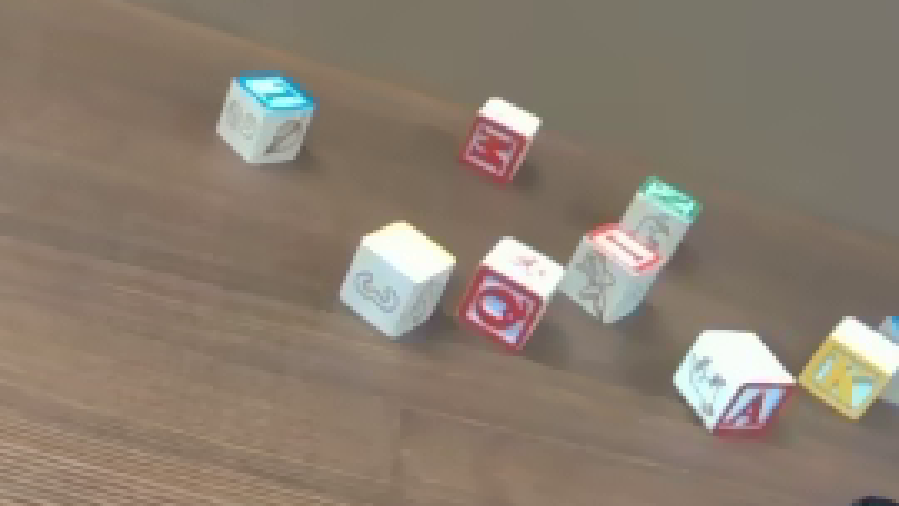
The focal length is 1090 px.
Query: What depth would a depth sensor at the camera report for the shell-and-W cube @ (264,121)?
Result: roughly 0.496 m
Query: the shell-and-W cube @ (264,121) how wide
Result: roughly 0.041 m
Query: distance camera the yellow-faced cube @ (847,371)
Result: roughly 0.478 m
